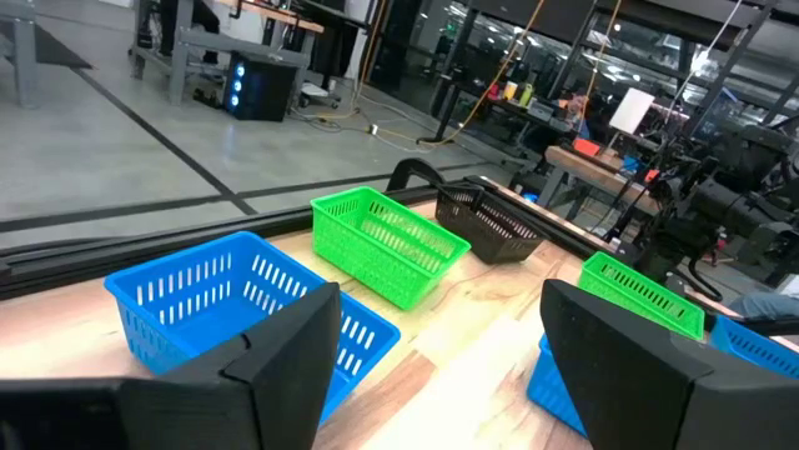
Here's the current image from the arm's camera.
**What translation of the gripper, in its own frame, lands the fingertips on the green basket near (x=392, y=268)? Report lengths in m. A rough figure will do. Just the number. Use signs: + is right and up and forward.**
[-0.02, -0.11, 0.26]

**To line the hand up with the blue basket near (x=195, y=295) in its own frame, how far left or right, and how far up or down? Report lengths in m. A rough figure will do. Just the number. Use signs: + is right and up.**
[-0.16, -0.09]

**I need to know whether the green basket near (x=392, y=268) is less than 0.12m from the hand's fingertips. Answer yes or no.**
No.

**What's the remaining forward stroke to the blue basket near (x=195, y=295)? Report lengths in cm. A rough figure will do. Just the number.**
17

